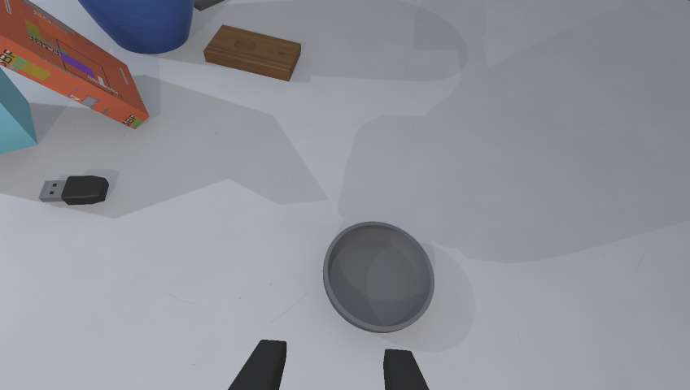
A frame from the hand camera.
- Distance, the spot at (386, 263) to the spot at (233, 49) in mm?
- 215 mm.
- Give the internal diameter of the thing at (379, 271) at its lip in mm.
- 58 mm.
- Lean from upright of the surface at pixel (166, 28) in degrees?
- 16 deg.
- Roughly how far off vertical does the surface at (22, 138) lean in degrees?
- 0 deg.
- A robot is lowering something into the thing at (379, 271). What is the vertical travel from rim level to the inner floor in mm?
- 13 mm.
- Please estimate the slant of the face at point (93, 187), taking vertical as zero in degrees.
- 82 deg.
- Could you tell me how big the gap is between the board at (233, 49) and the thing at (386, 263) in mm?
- 151 mm.
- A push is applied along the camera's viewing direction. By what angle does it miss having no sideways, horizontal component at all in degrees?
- 35 deg.
